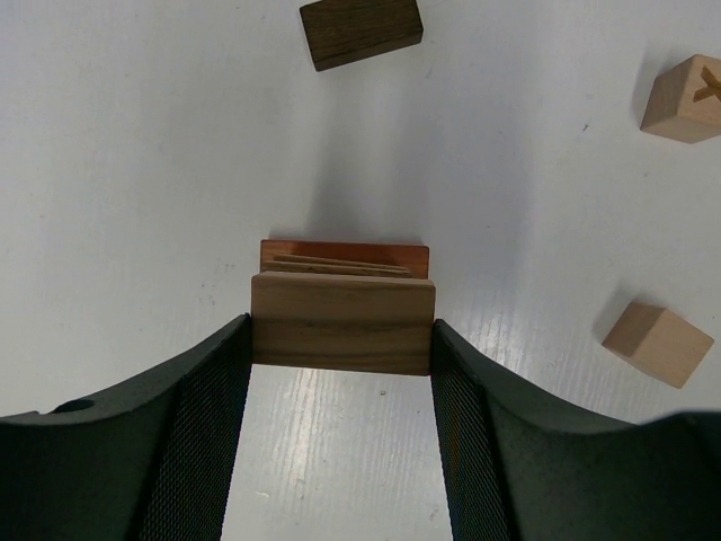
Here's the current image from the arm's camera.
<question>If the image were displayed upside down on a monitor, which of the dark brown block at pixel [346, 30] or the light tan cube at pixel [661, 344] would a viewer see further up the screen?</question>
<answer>the light tan cube</answer>
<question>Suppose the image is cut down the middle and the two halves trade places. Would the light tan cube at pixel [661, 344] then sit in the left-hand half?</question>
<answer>yes</answer>
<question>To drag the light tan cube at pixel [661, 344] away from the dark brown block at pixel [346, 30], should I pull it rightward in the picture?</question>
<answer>yes</answer>
